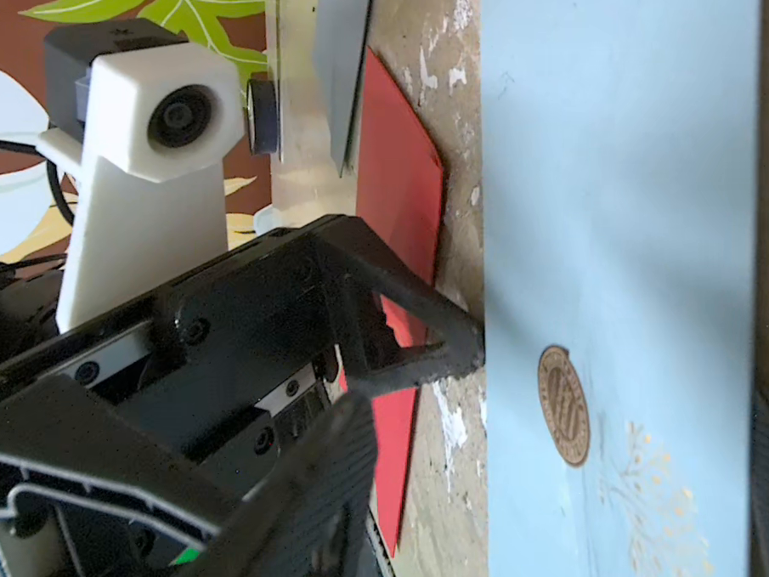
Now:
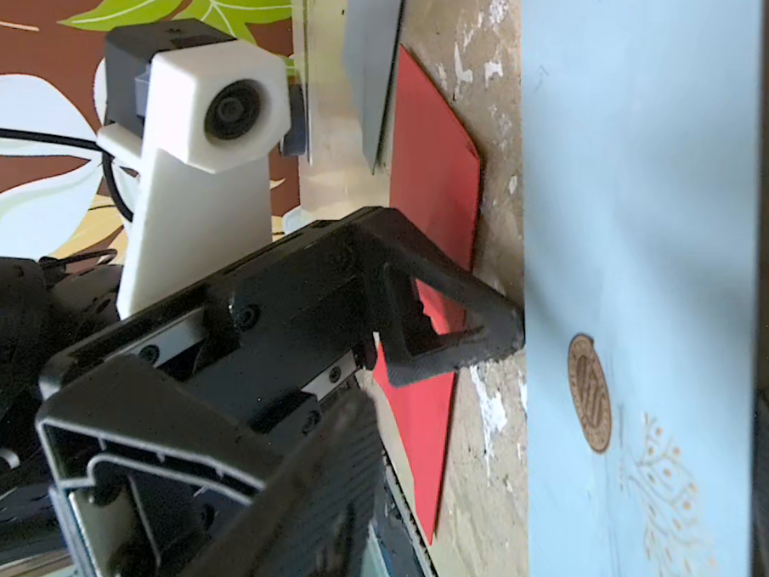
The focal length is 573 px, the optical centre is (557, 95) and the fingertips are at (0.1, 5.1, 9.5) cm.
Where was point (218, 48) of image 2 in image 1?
[165, 52]
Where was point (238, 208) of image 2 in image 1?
[188, 216]
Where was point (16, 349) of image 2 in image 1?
out of view
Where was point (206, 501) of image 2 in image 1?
[144, 528]
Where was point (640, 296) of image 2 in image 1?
[623, 304]
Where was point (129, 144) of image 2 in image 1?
[69, 150]
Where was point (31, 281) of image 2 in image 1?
out of view
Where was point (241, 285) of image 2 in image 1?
[189, 298]
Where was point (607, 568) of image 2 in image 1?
out of view
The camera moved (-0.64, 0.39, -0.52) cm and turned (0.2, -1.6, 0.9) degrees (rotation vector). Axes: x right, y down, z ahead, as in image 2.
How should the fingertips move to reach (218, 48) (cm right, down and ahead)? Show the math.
In image 1: (165, 52)
Lens distortion: small
Without the rotation = (165, 52) rotated by (-0.2, 1.6, -0.9) degrees = (188, 61)
Parallax in x = 188 − 218 = -30 px
Pixels from centre = 188 − 557 = -369 px
Depth = (focal length × move right − pixels from centre × move ahead) ÷ parallax = (573 × (-0.64) − (-369) × (-0.52)) ÷ (-30) = (-366.72 − 191.88) ÷ (-30) = -558.6 ÷ (-30) = 18.6 cm
Right of the camera = (x − centre x) × depth ÷ focal length = (218 − 557) × 18.6 ÷ 573 = -11.0 cm
Down from the camera = (y − centre y) × depth ÷ focal length = (48 − 95) × 18.6 ÷ 573 = -1.5 cm
From the fingertips = (right, down, depth) − fingertips = (-11.0, -1.5, 18.6) − (0.1, 5.1, 9.5) = (-11.1, -6.6, 9.1) cm
Between the fingers? no
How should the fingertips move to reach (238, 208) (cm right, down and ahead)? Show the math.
In image 1: (188, 216)
Lens distortion: small
Without the rotation = (188, 216) rotated by (-0.2, 1.6, -0.9) degrees = (212, 222)
Parallax in x = 212 − 238 = -26 px
Pixels from centre = 212 − 557 = -345 px
Depth = (focal length × move right − pixels from centre × move ahead) ÷ parallax = (573 × (-0.64) − (-345) × (-0.52)) ÷ (-26) = (-366.72 − 179.4) ÷ (-26) = -546.12 ÷ (-26) = 21.0 cm
Right of the camera ≈ -11.7 cm
Down from the camera ≈ 3.9 cm
From the fingertips = (right, down, depth) − fingertips = (-11.7, 3.9, 21.0) − (0.1, 5.1, 9.5) = (-11.8, -1.2, 11.5) cm
Between the fingers? no
